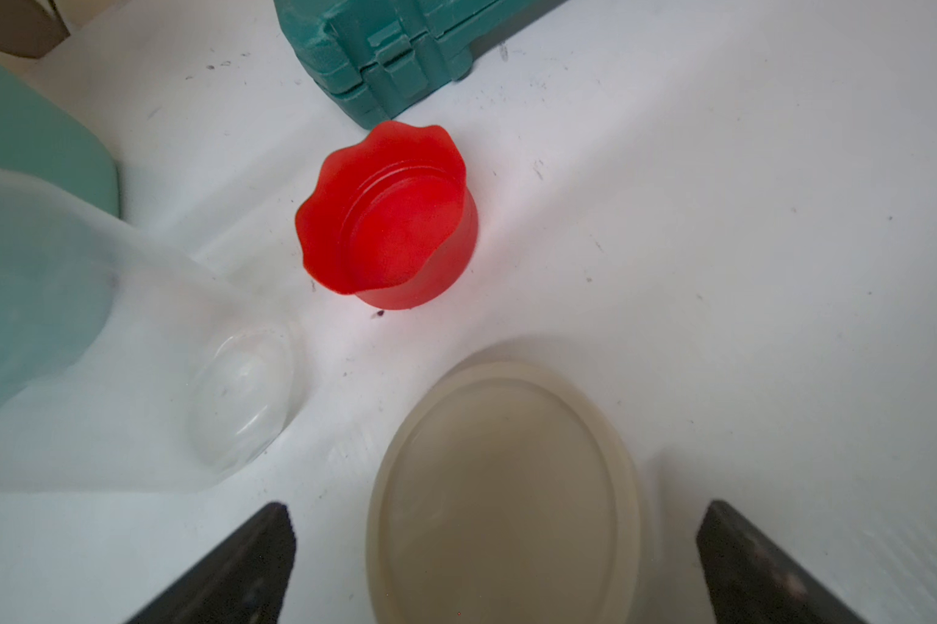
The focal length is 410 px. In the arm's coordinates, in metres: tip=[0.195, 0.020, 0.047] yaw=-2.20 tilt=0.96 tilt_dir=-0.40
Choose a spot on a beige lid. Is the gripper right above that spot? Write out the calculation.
Beige lid: at (503, 519)
Spot straight below the gripper: (526, 522)
Offset right in the picture ~ -0.007 m
Offset up in the picture ~ 0.001 m
Picture right, in the arm's axes = (cos(yaw), sin(yaw)) = (cos(-2.20), sin(-2.20)) = (-0.589, -0.808)
Picture up, in the arm's axes = (-sin(yaw), cos(yaw)) = (0.808, -0.589)
Move = offset right * picture right + offset up * picture up = -0.007 * (-0.589, -0.808) + 0.001 * (0.808, -0.589) = (0.005, 0.005) m
Target = tip + move = (0.195, 0.020) + (0.005, 0.005) = (0.200, 0.025) m
Length of the move = sqrt(0.005**2 + 0.005**2) = 0.007 m
Lined up (within 0.02 m)? 0.007 < 0.02, so yes
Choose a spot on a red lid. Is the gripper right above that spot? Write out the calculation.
Red lid: at (385, 222)
Spot straight below the gripper: (526, 522)
Offset right in the picture ~ -0.061 m
Offset up in the picture ~ 0.113 m
Picture right, in the arm's axes = (cos(yaw), sin(yaw)) = (cos(-2.20), sin(-2.20)) = (-0.589, -0.808)
Picture up, in the arm's axes = (-sin(yaw), cos(yaw)) = (0.808, -0.589)
Move = offset right * picture right + offset up * picture up = -0.061 * (-0.589, -0.808) + 0.113 * (0.808, -0.589) = (0.127, -0.017) m
Target = tip + move = (0.195, 0.020) + (0.127, -0.017) = (0.322, 0.003) m
Length of the move = sqrt(0.127**2 + (-0.017)**2) = 0.128 m
Lined up (within 0.02 m)? 0.128 >= 0.02, so no
